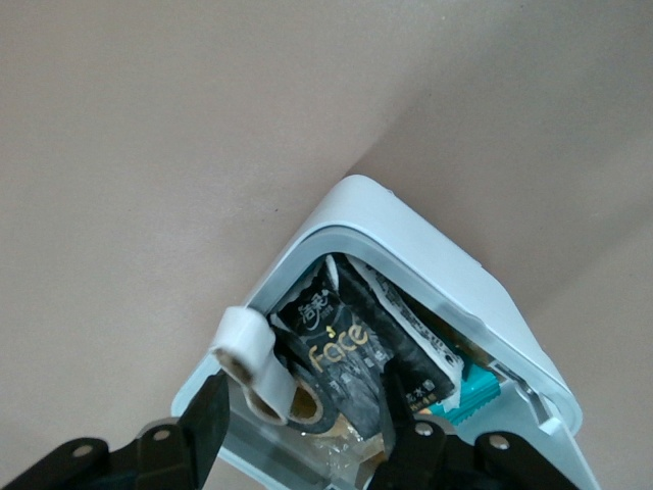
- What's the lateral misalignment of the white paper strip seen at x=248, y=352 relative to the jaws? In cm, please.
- 1.9 cm to the left
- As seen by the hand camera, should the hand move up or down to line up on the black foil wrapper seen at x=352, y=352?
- up
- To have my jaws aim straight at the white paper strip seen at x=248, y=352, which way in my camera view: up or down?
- up
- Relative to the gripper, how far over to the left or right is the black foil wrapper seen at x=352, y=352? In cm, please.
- 2.1 cm to the right
